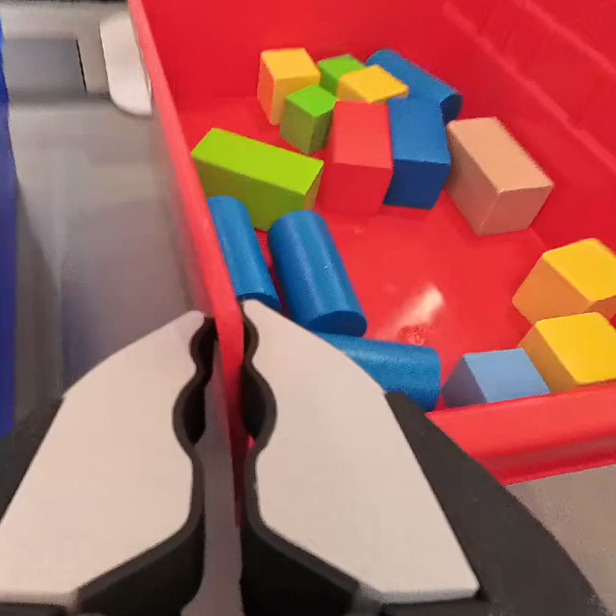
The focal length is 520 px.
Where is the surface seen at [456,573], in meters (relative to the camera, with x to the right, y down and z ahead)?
(0.018, 0.034, 0.066)

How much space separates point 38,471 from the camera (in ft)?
0.235

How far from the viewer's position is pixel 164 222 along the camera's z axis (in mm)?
356

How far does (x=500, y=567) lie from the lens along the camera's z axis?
6.7 cm

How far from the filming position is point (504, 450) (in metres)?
0.147

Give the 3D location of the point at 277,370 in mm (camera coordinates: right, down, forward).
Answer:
(-7, 13, 101)

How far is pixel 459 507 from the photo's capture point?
7.5cm

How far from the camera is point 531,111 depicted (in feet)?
0.998

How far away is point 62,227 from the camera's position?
33.2 cm

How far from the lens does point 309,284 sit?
0.696 ft

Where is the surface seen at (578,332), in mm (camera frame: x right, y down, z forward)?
(100, 11, 214)

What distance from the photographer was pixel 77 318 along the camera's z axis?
0.289m
